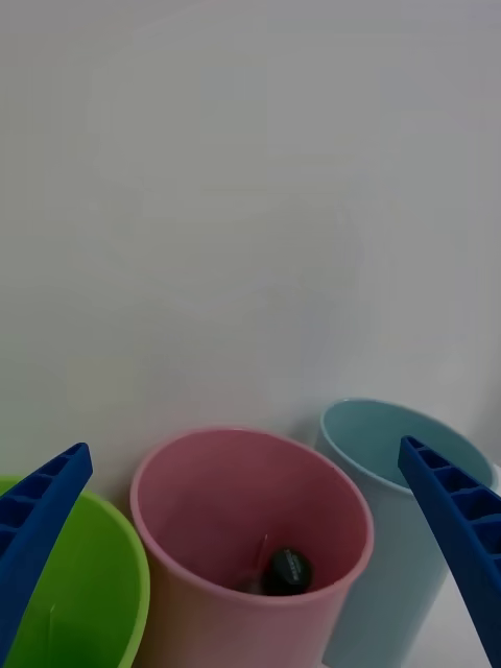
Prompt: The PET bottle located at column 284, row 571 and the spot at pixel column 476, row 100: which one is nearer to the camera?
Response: PET bottle located at column 284, row 571

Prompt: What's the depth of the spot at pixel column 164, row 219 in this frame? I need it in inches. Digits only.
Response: 10.7

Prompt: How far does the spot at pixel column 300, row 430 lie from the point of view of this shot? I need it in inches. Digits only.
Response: 17.9

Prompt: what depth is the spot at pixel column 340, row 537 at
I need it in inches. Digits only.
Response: 12.1

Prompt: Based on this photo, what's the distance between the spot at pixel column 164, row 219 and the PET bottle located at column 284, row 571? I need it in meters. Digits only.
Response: 0.280

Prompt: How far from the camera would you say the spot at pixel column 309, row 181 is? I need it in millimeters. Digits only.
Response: 334

